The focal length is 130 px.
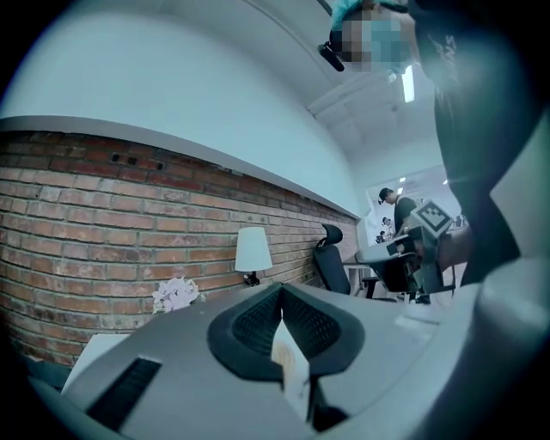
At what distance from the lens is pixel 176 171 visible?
0.453 m

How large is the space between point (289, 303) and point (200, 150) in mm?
589

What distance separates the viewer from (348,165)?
267.9cm

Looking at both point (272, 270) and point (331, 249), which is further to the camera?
point (331, 249)

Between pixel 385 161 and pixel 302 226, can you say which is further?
pixel 385 161

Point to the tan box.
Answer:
(290, 363)

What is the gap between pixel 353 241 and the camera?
2123 millimetres

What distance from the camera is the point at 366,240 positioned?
7.597ft

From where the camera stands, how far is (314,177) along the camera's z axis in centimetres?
105.6

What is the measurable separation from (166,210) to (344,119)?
9.472ft

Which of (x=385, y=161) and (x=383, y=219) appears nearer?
(x=385, y=161)

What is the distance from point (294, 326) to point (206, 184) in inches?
24.55

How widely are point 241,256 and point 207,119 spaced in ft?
1.996

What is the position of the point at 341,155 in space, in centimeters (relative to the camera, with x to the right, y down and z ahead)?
(132.1, -130.5, 233.4)

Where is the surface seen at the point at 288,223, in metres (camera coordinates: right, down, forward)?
(0.080, 0.029, 0.900)

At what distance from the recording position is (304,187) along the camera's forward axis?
2.910 ft

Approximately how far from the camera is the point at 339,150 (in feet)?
7.400

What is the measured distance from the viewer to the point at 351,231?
215.2 cm
